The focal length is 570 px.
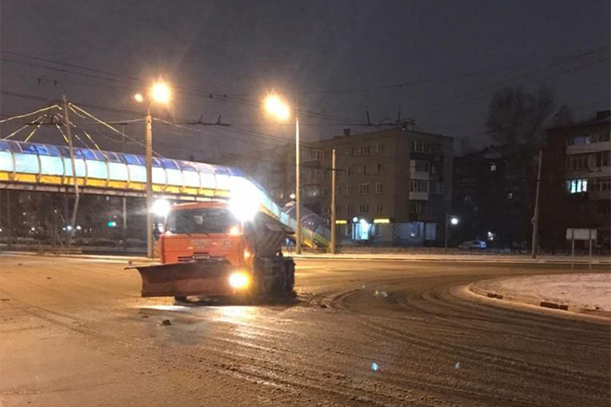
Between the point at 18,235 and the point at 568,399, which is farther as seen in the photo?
the point at 18,235

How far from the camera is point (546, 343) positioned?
9023 mm

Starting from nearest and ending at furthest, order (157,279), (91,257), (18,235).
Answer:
(157,279)
(91,257)
(18,235)

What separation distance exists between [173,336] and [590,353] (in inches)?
254

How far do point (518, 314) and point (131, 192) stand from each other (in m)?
39.8

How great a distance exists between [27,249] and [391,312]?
5244 centimetres

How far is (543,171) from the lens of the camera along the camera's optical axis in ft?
224

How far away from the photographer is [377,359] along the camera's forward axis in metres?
7.70

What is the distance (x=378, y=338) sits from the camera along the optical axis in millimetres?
9234

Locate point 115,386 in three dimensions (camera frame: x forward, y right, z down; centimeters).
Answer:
(643, -215, 207)

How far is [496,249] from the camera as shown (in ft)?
214

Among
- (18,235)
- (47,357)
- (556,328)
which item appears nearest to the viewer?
(47,357)

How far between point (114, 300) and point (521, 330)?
9684 mm

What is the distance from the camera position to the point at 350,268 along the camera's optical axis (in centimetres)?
2909

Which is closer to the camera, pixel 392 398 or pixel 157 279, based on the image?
pixel 392 398

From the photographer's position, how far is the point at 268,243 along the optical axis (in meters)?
16.2

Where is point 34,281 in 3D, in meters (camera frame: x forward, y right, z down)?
(19.69, -9.40, 2.72)

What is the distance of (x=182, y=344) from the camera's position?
8664mm

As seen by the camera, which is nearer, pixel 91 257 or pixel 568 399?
pixel 568 399

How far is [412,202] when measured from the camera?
76750 mm

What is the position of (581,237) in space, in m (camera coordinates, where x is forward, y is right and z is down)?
(24.58, 11.95, 1.49)

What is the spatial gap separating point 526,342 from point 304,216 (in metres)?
44.7

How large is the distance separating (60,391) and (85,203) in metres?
67.8
